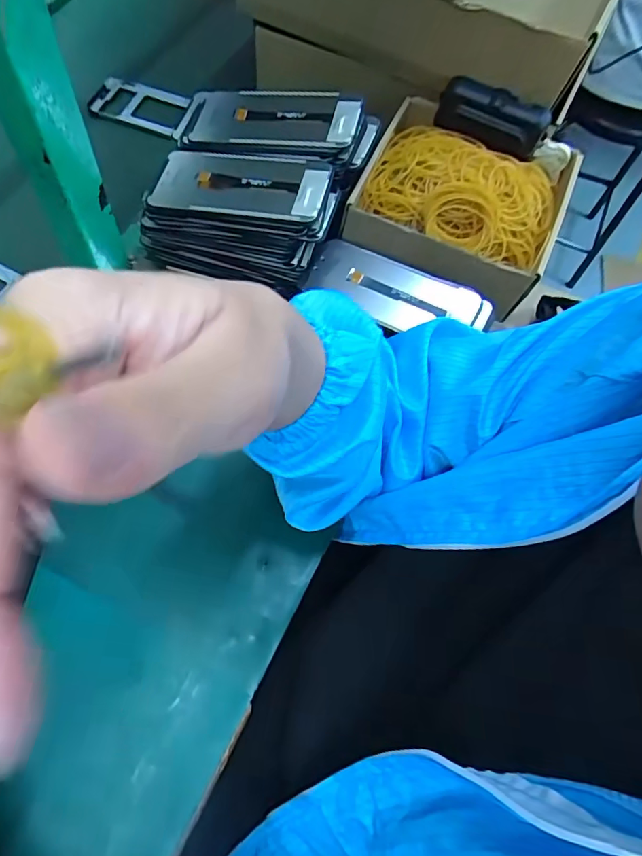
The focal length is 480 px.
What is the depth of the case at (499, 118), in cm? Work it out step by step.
Opposite edges: (439, 95), (543, 138)
Physical span ≈ 11.3 cm
Span in pixels = √((543 - 439)² + (138 - 95)²) = 113 px
Distance from the camera = focal length × physical span / span in pixels = 480 × 11.3 / 113 = 48.0 cm
